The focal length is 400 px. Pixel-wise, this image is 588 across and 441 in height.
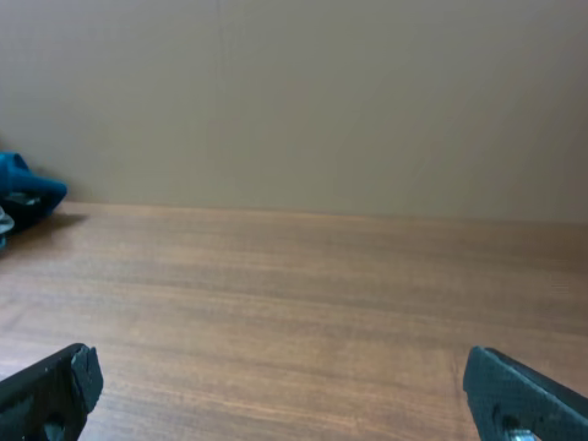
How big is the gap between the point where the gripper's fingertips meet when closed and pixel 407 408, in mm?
250

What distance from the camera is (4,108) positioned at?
25.79 inches

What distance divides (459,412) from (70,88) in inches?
26.58

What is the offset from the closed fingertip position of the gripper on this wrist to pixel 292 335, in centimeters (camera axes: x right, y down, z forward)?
(0.1, 7.5, 28.4)

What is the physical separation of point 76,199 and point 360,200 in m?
0.510

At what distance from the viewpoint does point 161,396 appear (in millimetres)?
317

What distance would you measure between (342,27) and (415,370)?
1.363 feet

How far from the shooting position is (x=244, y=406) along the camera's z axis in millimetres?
308

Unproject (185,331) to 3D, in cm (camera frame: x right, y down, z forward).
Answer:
(-10.7, 11.0, 39.0)

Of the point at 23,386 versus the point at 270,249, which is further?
the point at 270,249

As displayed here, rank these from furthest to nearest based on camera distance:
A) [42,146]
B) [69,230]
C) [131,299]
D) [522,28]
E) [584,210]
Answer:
1. [42,146]
2. [69,230]
3. [584,210]
4. [522,28]
5. [131,299]

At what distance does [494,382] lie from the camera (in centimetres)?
8.6

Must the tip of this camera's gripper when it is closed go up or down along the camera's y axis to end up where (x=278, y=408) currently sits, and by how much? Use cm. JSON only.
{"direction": "down", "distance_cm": 11.0}

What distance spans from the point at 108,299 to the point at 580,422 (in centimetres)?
45.9

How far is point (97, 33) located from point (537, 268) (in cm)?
66.8

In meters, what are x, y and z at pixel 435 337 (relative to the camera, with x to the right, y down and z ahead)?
(0.131, 0.108, 0.370)

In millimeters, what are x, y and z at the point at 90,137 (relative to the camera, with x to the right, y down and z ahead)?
(-341, -138, 651)

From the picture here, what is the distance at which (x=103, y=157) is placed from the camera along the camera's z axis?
2.175 feet

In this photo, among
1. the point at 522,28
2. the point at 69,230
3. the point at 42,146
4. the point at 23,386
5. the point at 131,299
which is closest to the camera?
the point at 23,386

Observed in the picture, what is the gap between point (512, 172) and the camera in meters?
0.554

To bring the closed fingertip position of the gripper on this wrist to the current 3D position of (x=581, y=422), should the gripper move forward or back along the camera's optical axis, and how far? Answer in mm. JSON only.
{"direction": "back", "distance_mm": 32}

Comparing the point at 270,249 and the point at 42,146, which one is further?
the point at 42,146

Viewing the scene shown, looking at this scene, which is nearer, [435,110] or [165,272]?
[165,272]

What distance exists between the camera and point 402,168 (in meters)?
0.579

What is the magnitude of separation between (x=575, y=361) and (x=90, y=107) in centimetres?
70.1

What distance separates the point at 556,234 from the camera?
541 mm

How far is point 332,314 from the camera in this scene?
0.406m
